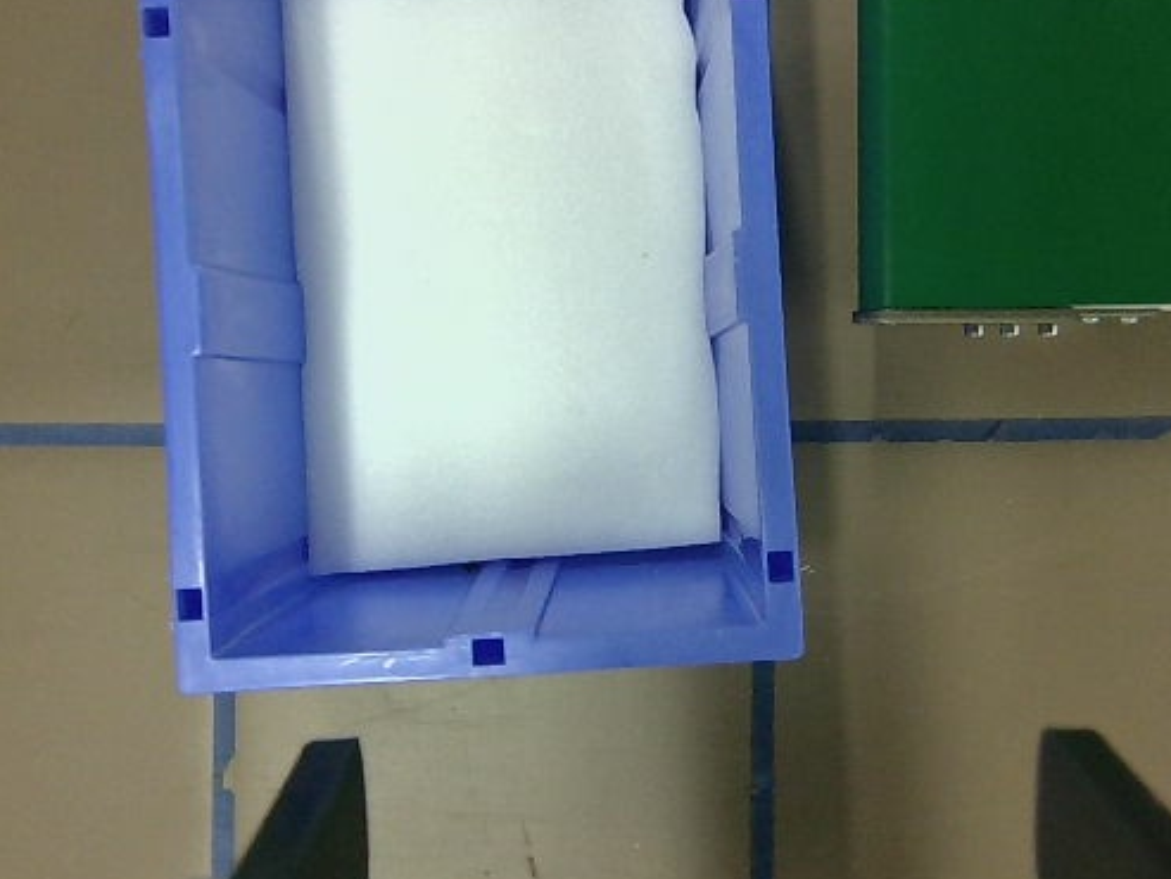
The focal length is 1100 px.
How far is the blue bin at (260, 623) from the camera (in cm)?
35.7
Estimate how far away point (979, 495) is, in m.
0.489
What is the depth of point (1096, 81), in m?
0.418
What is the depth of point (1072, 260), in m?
0.417
